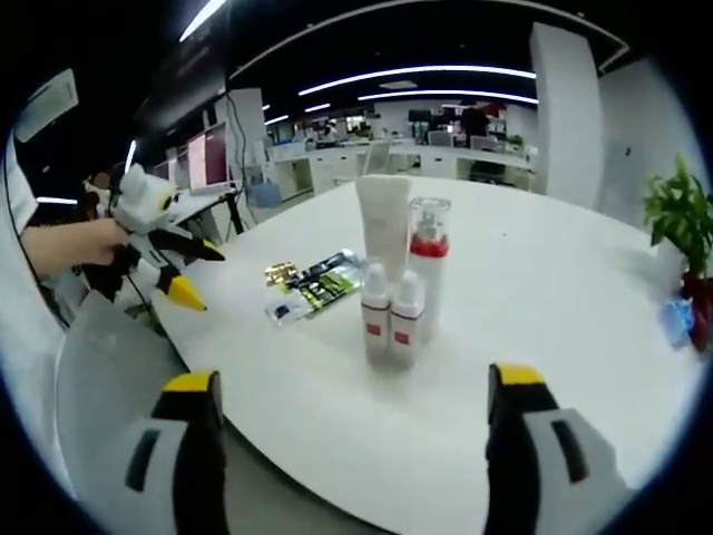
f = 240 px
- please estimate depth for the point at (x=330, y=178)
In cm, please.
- 282.5 cm from the camera.
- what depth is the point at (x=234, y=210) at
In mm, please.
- About 837 mm.
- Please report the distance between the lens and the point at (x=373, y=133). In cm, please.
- About 478.6 cm.
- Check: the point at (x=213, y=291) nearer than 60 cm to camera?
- yes
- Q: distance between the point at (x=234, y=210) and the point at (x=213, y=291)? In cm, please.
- I'd say 54.4 cm.
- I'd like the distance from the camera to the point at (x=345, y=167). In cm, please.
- Approximately 259.0 cm.
